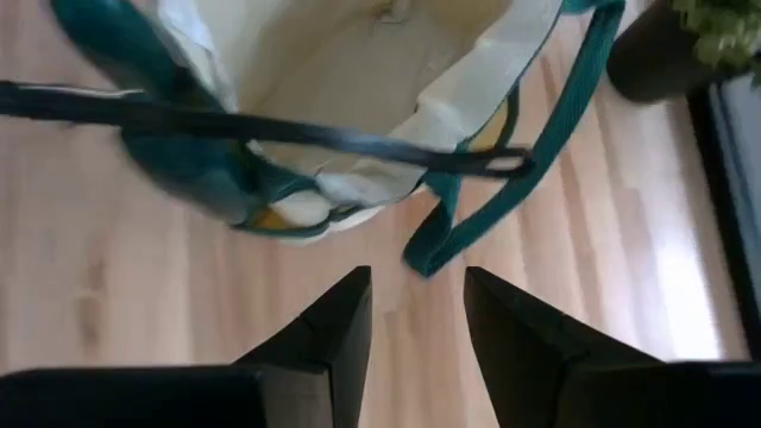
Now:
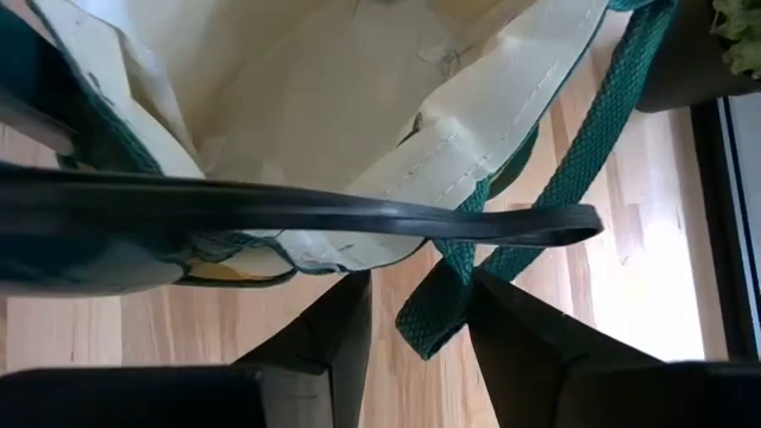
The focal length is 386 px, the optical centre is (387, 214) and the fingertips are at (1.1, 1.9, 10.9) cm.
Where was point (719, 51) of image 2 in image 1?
[690, 46]
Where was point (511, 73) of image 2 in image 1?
[486, 67]
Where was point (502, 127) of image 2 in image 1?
[476, 105]
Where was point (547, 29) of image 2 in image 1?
[513, 31]
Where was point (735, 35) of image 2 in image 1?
[696, 29]
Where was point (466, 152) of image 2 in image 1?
[452, 125]
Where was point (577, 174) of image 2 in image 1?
[550, 143]
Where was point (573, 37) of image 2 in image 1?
[532, 36]
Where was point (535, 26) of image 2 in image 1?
[503, 30]
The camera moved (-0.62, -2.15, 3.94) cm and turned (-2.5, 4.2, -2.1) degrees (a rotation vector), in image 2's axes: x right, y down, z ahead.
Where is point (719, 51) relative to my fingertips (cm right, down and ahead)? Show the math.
Same point in image 1: (690, 46)
Lens distortion: small
Corrected for the turn = (690, 46) rotated by (2.5, -4.2, 2.1) degrees = (658, 46)
Parallax in x = 658 - 719 = -61 px
Pixels from centre = 658 - 387 = 271 px
Depth = (focal length · move right - pixels from centre · move ahead) / parallax = (386 · (-0.62) - 271 · 3.94) / (-61) = (-239.32 - 1067.74) / (-61) = -1307.06 / (-61) = 21.4 cm
Right of the camera ≈ 18.6 cm
Down from the camera ≈ -9.2 cm
Offset = (right, down, depth) - fingertips = (18.6, -9.2, 21.4) - (1.1, 1.9, 10.9) = (17.5, -11.1, 10.5) cm
Between the fingers? no
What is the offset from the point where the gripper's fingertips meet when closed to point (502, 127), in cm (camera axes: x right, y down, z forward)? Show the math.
Same point in image 1: (476, 105)
Lens distortion: small
Corrected for the turn = (476, 105) rotated by (2.5, -4.2, 2.1) degrees = (452, 91)
Parallax in x = 452 - 502 = -50 px
Pixels from centre = 452 - 387 = 65 px
Depth = (focal length · move right - pixels from centre · move ahead) / parallax = (386 · (-0.62) - 65 · 3.94) / (-50) = (-239.32 - 256.1) / (-50) = -495.42 / (-50) = 9.9 cm
Right of the camera = (x - centre x) · depth / focal length = (502 - 387) · 9.9 / 386 = 2.9 cm
Down from the camera = (y - centre y) · depth / focal length = (127 - 214) · 9.9 / 386 = -2.2 cm
Offset = (right, down, depth) - fingertips = (2.9, -2.2, 9.9) - (1.1, 1.9, 10.9) = (1.8, -4.1, -1.0) cm
Between the fingers? no
